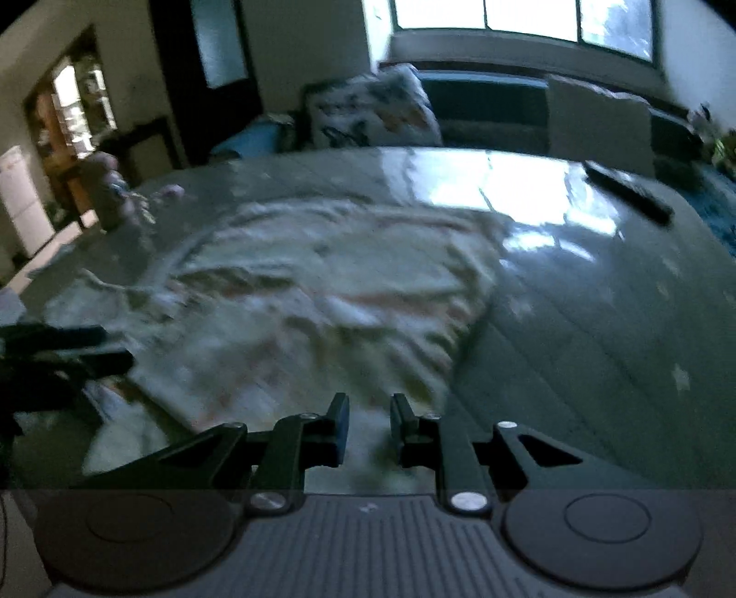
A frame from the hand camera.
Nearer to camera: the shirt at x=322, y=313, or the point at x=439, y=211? Closer: the shirt at x=322, y=313
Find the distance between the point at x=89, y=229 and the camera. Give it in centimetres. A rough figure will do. Approximately 56 centimetres.
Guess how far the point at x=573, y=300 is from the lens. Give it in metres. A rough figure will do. 0.24 metres.
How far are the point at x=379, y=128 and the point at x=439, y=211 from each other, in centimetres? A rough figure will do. They're about 133 centimetres apart.
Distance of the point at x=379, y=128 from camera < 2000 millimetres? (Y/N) Y
